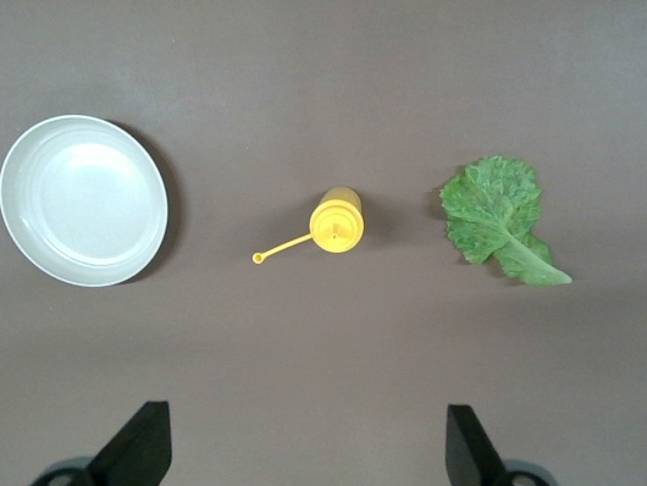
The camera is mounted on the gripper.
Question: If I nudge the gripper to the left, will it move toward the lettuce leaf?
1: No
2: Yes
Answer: 1

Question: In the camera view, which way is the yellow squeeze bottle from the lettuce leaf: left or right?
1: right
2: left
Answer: 2

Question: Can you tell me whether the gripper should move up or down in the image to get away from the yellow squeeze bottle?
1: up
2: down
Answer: 2

